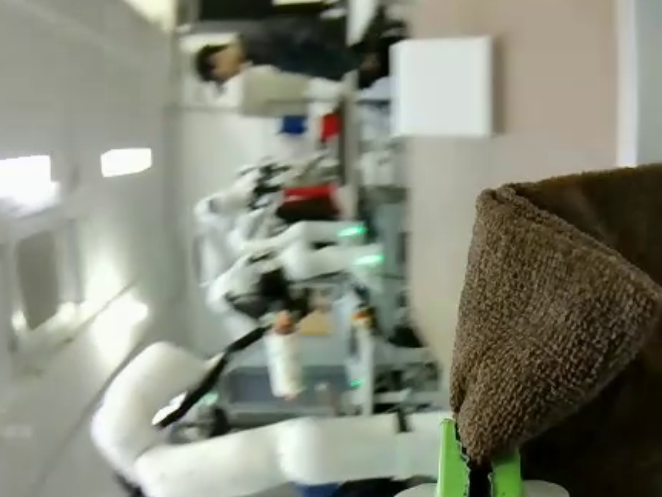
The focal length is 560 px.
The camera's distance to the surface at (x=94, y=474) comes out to 3.3m.
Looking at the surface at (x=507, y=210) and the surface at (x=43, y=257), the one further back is the surface at (x=43, y=257).
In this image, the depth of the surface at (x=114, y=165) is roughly 4.2m.
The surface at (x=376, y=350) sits 2.5m from the camera.
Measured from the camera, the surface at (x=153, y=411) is 0.9m away.
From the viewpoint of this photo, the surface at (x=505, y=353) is 0.1m away.
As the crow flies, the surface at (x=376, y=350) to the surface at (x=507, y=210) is 2.4m.
